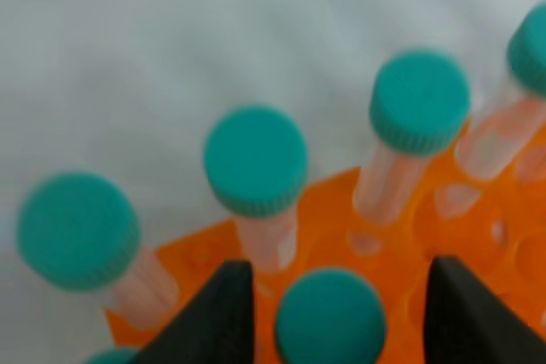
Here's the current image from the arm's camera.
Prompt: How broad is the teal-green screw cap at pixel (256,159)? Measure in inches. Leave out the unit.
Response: 0.9

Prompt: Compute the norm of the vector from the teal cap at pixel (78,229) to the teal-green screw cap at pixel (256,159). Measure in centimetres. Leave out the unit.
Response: 4.0

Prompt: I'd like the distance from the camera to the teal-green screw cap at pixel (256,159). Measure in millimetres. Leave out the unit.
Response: 139

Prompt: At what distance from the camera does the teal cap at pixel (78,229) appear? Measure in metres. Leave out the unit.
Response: 0.122

